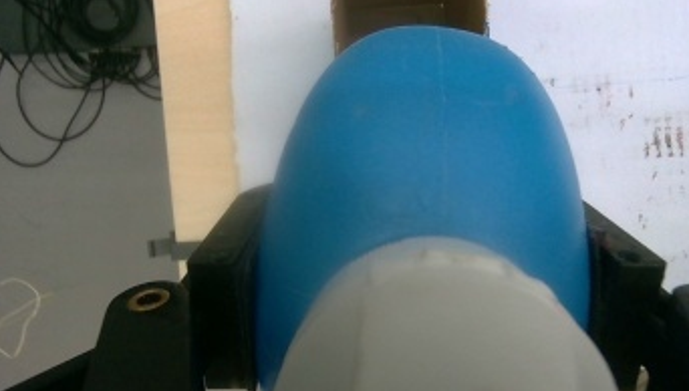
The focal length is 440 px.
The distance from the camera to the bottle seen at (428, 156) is 2.7 inches.
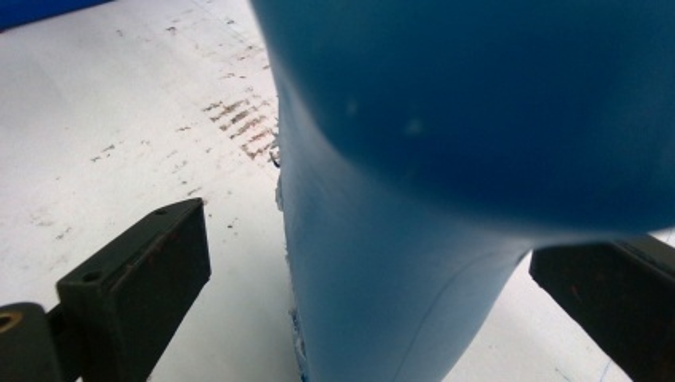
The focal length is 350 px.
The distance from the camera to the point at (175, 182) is 7.7 inches.
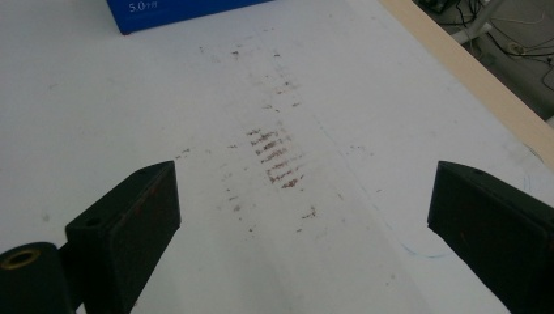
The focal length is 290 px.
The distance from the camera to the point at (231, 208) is 9.8 inches.
